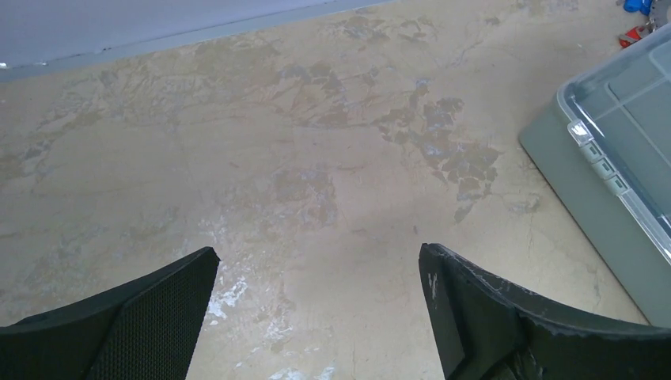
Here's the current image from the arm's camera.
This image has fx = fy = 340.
The camera is separated from the surface at x=184, y=294 by 10.9cm.
The table located at x=316, y=159 appears at a camera distance of 43.3cm.
The segment joining the surface at x=281, y=178 and the surface at x=489, y=289 has a length of 35.2cm.
The segment joining the surface at x=359, y=233 and the surface at x=184, y=294 has a length of 31.3cm.
By my estimate, the surface at x=99, y=35 is 44.0cm from the camera.
Measured from the camera, the closer of the surface at x=359, y=233 and the surface at x=489, y=289 is the surface at x=489, y=289.
From where the picture was taken, the surface at x=298, y=138 is about 43.9cm away.
The vector from the surface at x=298, y=138 to the table located at x=316, y=159 has a length of 3.6cm.
